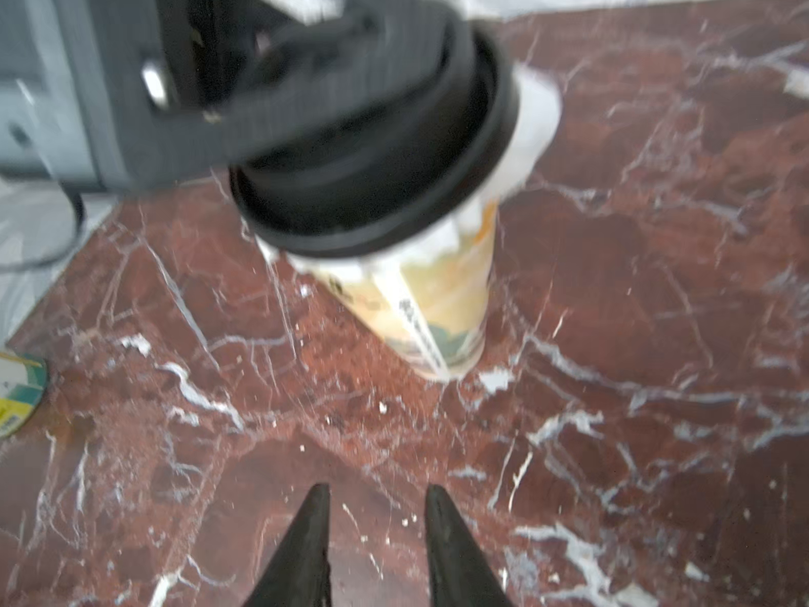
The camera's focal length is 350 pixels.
Taken left-right from the claw, the black lid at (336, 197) is located 1.1 cm to the left.
Along where the gripper points, the separation between its tips and the black lid is 2.8 cm.
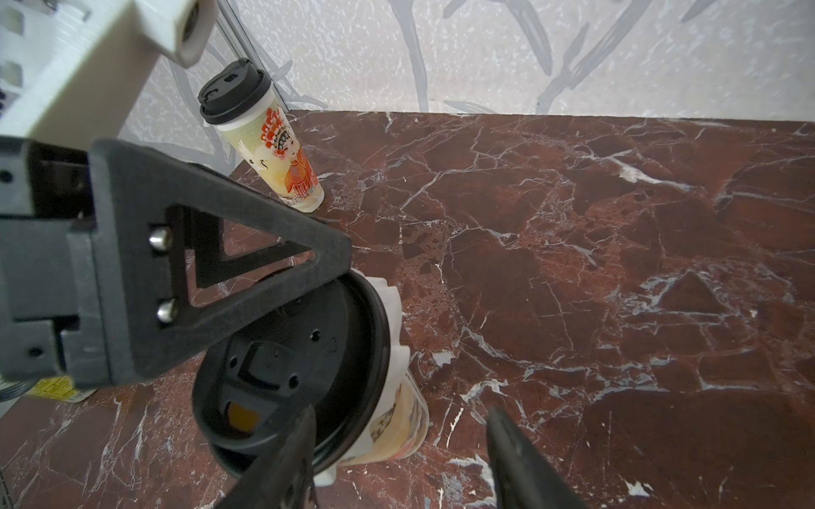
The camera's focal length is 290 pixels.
Taken left-right from the claw, the black lid at (236, 89) is located 18.3 cm to the left.
Along where the gripper points, the separation between its tips and the black lid at (236, 89) is 29.7 cm.
